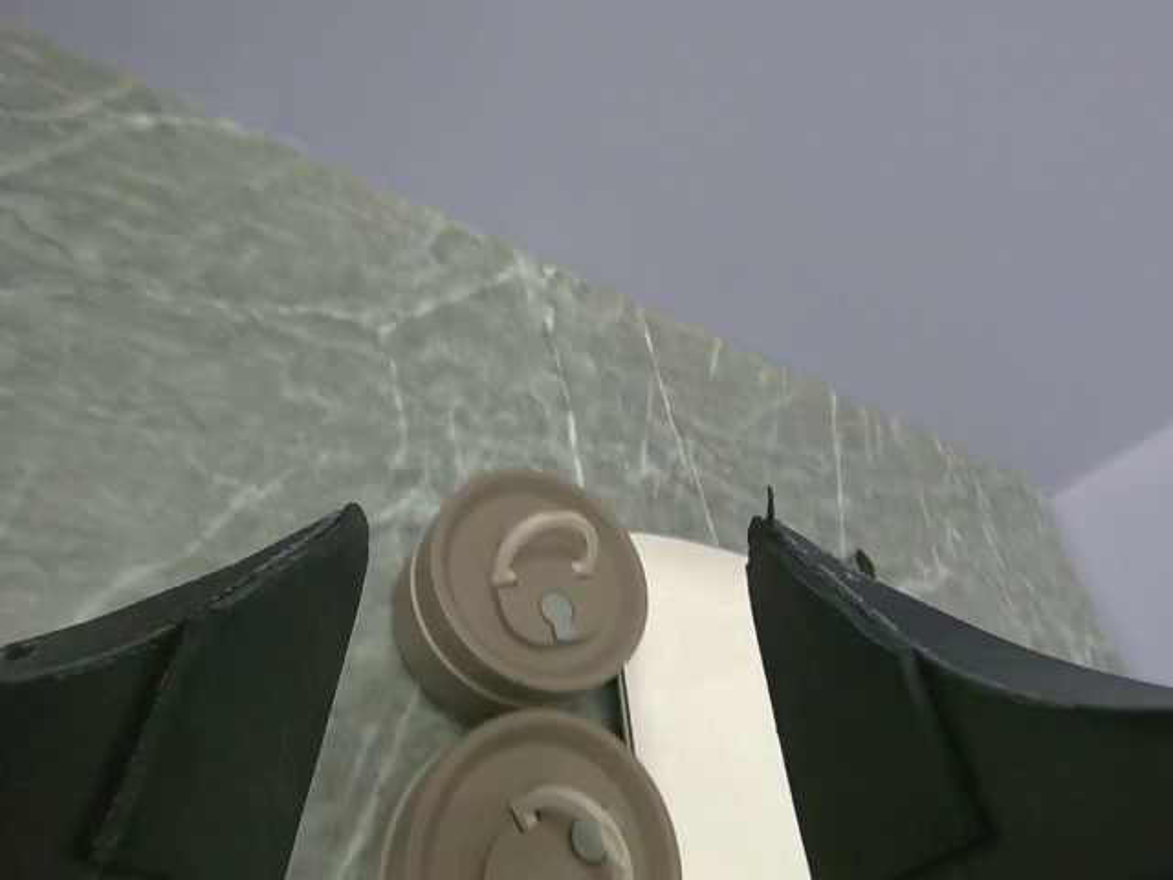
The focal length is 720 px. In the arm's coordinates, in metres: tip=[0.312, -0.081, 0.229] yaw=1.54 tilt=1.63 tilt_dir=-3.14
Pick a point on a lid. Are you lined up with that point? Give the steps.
Lid: at (539, 796)
Going straight down, the gripper lands at: (294, 808)
Offset right in the picture ≈ 0.077 m
Offset up in the picture ≈ 0.001 m
Picture right, in the arm's axes = (cos(yaw), sin(yaw)) = (cos(1.54), sin(1.54)) = (0.031, 1.000)
Picture up, in the arm's axes = (-sin(yaw), cos(yaw)) = (-1.000, 0.031)
Move = offset right × picture right + offset up × picture up = 0.077 × (0.031, 1.000) + 0.001 × (-1.000, 0.031) = (0.001, 0.077) m
Target = tip + move = (0.312, -0.081) + (0.001, 0.077) = (0.313, -0.004) m
Length of the move = √(0.001² + 0.077²) = 0.077 m
Lined up (within 0.02 m)? 0.077 ≥ 0.02, so no
